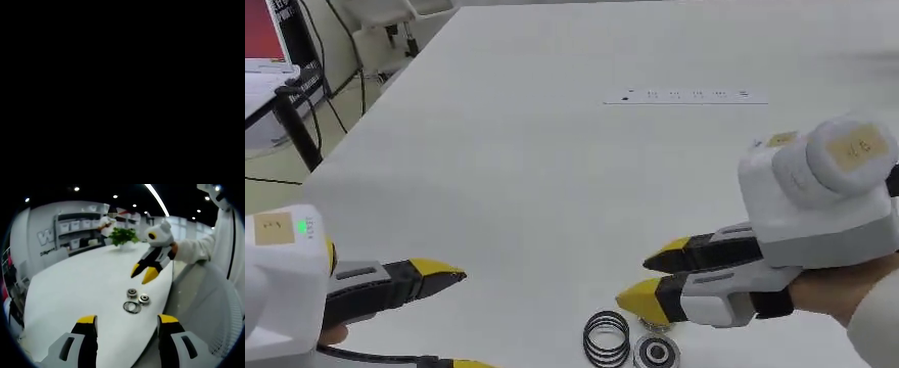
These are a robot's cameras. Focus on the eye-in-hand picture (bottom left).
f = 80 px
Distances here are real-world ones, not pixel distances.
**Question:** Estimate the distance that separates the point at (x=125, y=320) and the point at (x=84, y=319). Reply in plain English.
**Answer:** My estimate is 15.3 cm.

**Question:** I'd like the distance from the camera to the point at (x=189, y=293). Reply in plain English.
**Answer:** Approximately 21.2 cm.

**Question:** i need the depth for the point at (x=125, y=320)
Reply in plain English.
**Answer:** The camera is 21.4 cm from the point at (x=125, y=320).

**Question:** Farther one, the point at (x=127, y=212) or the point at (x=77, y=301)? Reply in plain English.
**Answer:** My answer is the point at (x=127, y=212).

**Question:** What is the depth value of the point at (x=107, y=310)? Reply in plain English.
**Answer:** It's about 24.5 cm away.

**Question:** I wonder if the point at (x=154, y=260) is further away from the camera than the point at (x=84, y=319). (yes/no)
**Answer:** yes

